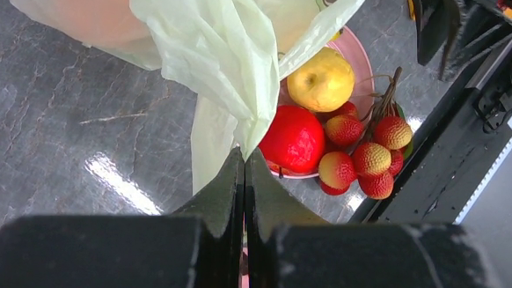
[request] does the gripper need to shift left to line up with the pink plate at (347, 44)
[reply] No.
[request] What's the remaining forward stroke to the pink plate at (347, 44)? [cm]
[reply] 25.9 cm.
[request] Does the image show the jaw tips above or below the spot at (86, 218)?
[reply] Above.
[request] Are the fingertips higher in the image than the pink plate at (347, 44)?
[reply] No.
